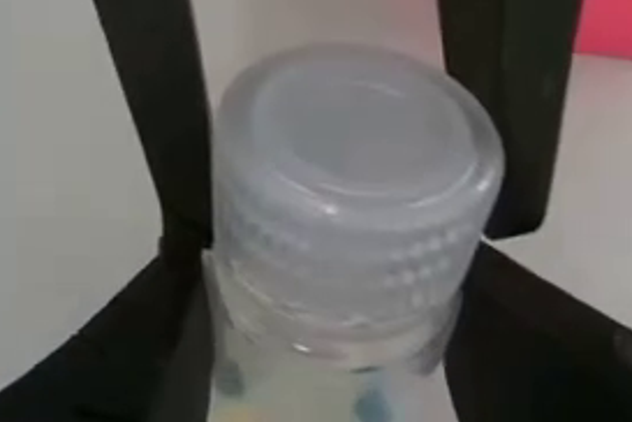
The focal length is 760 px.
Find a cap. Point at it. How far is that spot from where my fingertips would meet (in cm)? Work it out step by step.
Where the fingertips would meet: pixel (342, 274), depth: about 10.9 cm
Cap: pixel (355, 137), depth: about 8.6 cm
Ahead = object depth - fingertip depth = 8.6 - 10.9 = -2.3 cm
Right of the fingertips: about -0.1 cm
Down from the fingertips: about -1.9 cm
Distance = sqrt(ahead^2 + right^2 + down^2) = sqrt((-2.3)^2 + (-0.1)^2 + (-1.9)^2) = 3.0 cm
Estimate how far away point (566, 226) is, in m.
0.299
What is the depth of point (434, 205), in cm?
8.0
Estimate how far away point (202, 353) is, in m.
0.089
